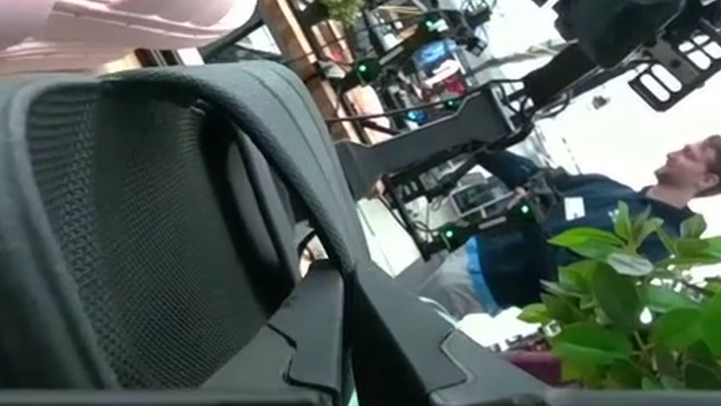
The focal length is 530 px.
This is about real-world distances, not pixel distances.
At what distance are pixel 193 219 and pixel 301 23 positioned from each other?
1.89m

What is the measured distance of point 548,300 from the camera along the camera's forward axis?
0.43 m

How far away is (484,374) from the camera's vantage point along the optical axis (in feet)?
0.21

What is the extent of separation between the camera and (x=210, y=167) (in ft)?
0.49

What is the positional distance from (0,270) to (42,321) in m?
0.01

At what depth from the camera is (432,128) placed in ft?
2.32

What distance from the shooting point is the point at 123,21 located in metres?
0.18

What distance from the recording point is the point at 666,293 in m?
0.36

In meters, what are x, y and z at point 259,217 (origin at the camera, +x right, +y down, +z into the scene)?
(-0.033, 0.005, 0.165)

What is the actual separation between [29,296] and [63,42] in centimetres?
13.0

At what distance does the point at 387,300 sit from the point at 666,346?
338 mm

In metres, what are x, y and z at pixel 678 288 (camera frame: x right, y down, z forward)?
(0.207, 0.056, 0.366)

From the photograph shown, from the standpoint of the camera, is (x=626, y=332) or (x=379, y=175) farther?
(x=379, y=175)

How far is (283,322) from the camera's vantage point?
2.93 inches

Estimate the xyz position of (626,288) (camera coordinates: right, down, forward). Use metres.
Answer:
(0.175, 0.057, 0.367)

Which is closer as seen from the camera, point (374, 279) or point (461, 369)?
point (461, 369)

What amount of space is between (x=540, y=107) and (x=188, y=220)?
59.1 centimetres

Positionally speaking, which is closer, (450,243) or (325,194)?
(325,194)

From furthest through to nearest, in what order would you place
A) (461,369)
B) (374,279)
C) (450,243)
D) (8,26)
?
1. (450,243)
2. (8,26)
3. (374,279)
4. (461,369)

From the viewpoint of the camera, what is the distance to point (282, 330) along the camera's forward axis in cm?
7.1

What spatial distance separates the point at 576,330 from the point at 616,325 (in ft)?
0.08

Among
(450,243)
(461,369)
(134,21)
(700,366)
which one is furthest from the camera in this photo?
(450,243)

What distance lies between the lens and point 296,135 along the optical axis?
0.12 metres
